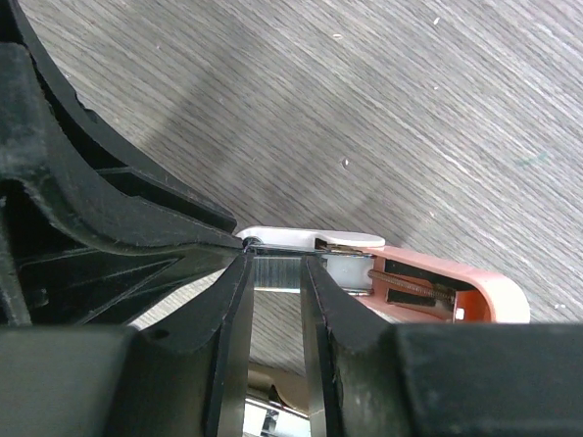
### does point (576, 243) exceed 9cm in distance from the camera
yep

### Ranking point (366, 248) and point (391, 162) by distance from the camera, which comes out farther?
point (391, 162)

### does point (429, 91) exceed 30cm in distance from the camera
nope

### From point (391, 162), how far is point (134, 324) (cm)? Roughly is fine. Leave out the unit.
14

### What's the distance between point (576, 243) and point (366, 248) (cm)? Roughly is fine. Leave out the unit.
10

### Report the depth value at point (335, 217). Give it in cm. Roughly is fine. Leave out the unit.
17

